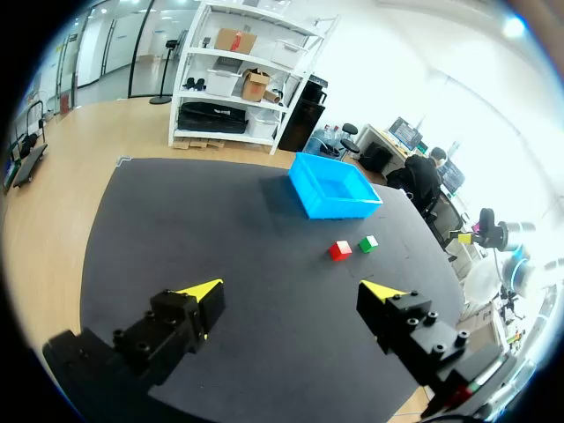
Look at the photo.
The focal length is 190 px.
[request] How far apart, point to point, are the surface at (278, 122) and the surface at (290, 355)? No need to be exact. Reply in plain English.
[reply] approx 2.0 meters
[request] How far apart, point to point, are the surface at (426, 92) and the surface at (307, 261)? No need to be exact. Reply in plain English.
[reply] approx 3.9 meters
[request] How far apart, point to point, are the surface at (152, 107) and the surface at (236, 208)? No need to be exact. Reply in plain English.
[reply] approx 2.7 meters
[request] Which has the larger depth value, the surface at (278, 122) or the surface at (426, 92)? Reply in plain English.
[reply] The surface at (426, 92) lies farther out.
[request] What is the distance between the camera and the surface at (290, 355)? No need to be exact. Reply in plain English.
[reply] Close to 0.2 meters.
[request] Give the depth of the surface at (307, 261) relative to the camera. No need to be exact. Reply in plain English.
[reply] I'd estimate 0.3 meters.
[request] What's the range from the camera to the surface at (152, 107)? No need to be exact. Reply in plain English.
[reply] 1.7 meters, roughly.
